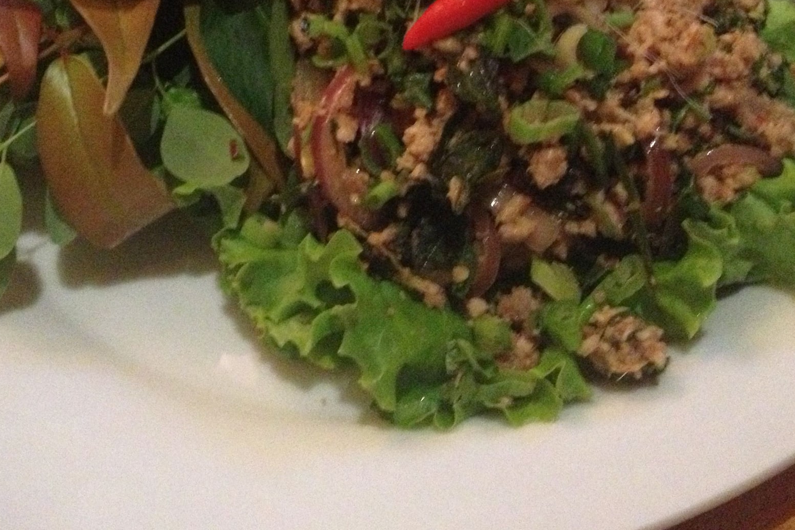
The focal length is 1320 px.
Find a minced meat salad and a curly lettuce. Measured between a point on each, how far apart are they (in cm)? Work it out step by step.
Minced meat salad: at (560, 138), depth ≈ 30.9 cm
Curly lettuce: at (383, 331), depth ≈ 29.8 cm
Gap across the image ≈ 6.0 cm
Depth gap = 30.9 - 29.8 = 1.1 cm
Distance = sqrt(gap across the image^2 + depth gap^2) = sqrt(6.0^2 + 1.1^2) = 6.1 cm
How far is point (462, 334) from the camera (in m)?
0.308
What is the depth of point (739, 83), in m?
0.330
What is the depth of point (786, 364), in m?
0.283
